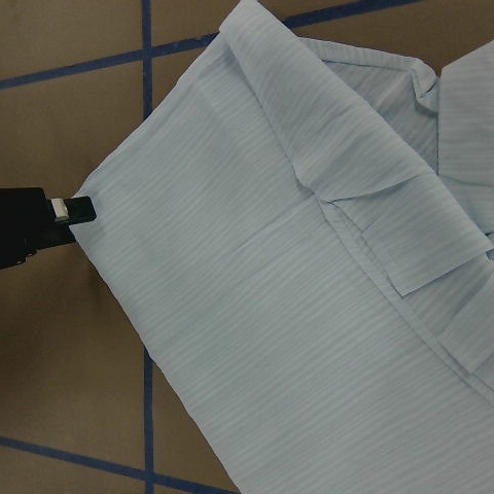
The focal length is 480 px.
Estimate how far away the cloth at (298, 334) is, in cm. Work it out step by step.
Physical span ≈ 27.4 cm
Opposite edges: (194, 418), (459, 205)
Span in the image = √((459 − 194)² + (418 − 205)²) = 340 px
Depth = focal length × physical span ÷ span in the image = 480 × 27.4 ÷ 340 = 38.7 cm
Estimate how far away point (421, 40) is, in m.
0.34
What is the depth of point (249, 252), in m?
0.39
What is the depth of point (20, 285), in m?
0.51
